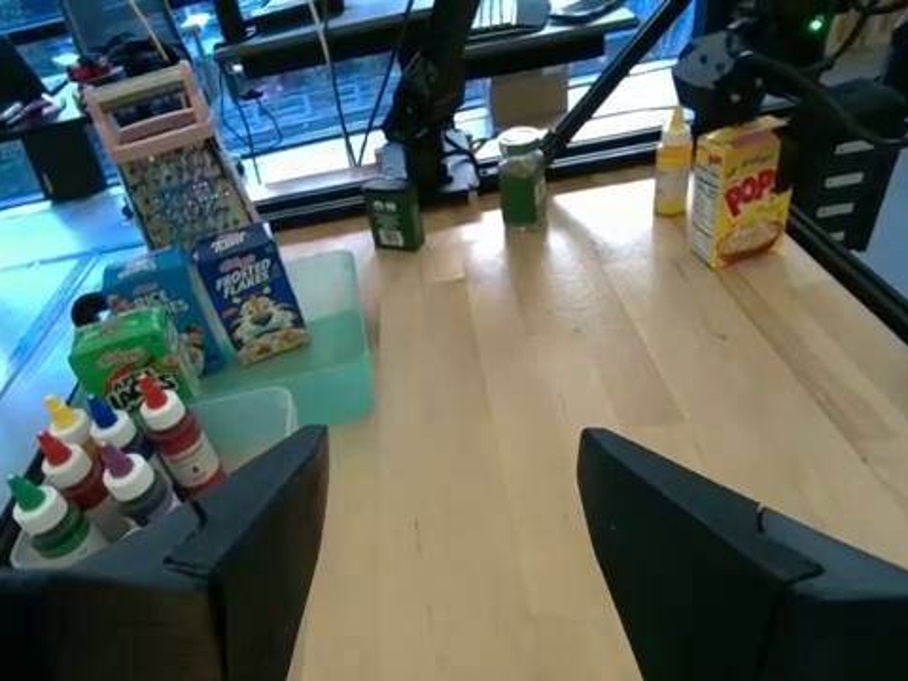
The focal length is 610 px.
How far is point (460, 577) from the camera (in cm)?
39.5
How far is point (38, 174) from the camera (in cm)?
331.7
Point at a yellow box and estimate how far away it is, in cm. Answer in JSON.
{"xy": [740, 210], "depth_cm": 55.7}
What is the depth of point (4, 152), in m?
3.350
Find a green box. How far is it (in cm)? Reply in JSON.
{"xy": [127, 347], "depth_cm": 46.5}
